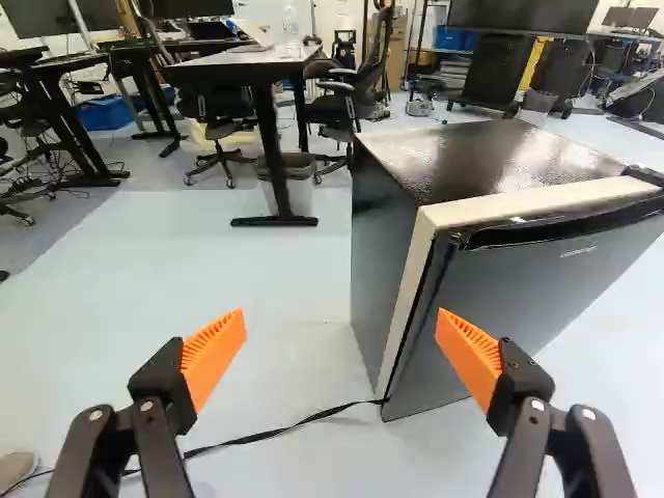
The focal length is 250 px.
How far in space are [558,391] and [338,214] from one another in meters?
1.412

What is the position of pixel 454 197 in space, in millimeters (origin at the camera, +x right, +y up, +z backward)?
(168, 92, -368)

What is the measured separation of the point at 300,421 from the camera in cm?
84.1

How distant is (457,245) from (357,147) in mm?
363

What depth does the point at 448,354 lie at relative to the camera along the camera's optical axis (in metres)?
0.166

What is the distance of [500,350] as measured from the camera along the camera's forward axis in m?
0.130

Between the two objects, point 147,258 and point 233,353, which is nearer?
point 233,353

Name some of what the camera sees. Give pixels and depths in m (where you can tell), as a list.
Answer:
- black cord [301, 422]
- desk [245, 71]: 0.762 m
- bin [297, 188]: 1.492 m
- floor [259, 270]: 1.350 m
- black fitting [645, 174]
- recessed lip [564, 227]: 0.340 m

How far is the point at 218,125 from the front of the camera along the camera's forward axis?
179.2 centimetres

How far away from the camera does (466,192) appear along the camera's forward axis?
1.239 feet

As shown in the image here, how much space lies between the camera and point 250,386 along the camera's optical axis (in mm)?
925

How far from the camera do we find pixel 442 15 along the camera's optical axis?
3451 mm

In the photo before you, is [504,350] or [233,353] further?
[233,353]

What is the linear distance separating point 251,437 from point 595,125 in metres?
5.347

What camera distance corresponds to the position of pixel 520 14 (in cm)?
247.5

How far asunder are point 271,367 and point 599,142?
4.328m

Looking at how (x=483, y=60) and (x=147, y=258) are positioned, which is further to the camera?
(x=483, y=60)

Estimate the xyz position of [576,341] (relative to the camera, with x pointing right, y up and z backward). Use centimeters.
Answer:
(96.8, -34.1, -100.3)
